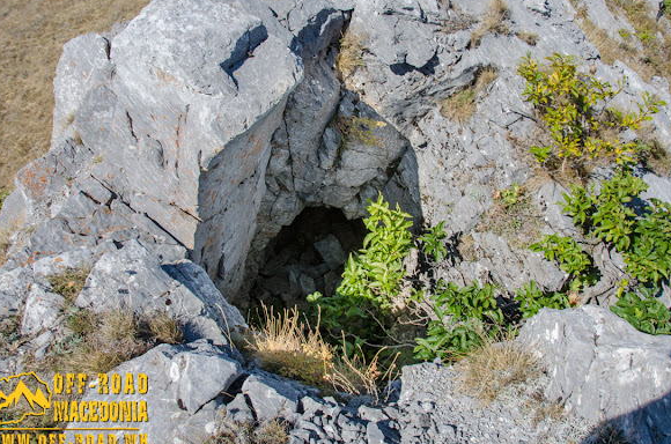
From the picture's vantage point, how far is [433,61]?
678 centimetres

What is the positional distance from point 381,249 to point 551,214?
8.83ft

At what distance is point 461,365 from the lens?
4.03 m

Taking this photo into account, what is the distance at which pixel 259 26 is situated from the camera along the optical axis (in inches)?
205

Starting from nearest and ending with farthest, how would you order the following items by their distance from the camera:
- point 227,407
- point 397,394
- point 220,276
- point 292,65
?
point 227,407 → point 397,394 → point 292,65 → point 220,276

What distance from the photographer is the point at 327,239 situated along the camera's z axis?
992 centimetres

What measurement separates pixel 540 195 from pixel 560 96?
1656 mm

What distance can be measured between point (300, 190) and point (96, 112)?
3478 millimetres

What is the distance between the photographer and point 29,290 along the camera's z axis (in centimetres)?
430

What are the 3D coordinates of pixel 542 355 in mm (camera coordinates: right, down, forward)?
(1941, 1254, 3752)

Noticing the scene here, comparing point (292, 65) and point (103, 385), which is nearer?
point (103, 385)

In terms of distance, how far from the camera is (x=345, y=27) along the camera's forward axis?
6.68 meters

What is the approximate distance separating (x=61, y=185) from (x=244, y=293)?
13.4 ft

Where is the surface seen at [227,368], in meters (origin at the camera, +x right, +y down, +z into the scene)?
(-0.96, 1.30, 3.60)

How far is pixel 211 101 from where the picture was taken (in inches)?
181

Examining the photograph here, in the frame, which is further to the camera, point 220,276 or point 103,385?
point 220,276

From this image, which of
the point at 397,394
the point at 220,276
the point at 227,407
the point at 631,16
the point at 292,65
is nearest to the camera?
the point at 227,407

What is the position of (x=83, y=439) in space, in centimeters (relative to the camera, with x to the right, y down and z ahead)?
(-214, 185, 347)

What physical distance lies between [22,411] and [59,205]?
2842mm

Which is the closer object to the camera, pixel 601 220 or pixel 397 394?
pixel 397 394

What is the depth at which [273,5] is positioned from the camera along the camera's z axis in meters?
5.94

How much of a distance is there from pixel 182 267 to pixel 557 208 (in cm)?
541

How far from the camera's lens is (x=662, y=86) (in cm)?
808
